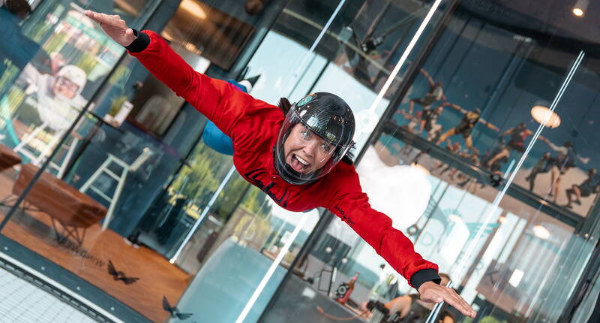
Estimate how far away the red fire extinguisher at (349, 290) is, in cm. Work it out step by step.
Endpoints: (357, 272), (340, 303)
Physical span ≈ 24.0 cm
Apparent span = √((357 − 340)² + (303 − 272)²) = 35 px
Focal length ≈ 570 px
Depth = focal length × physical span / apparent span = 570 × 24.0 / 35 = 390.9 cm
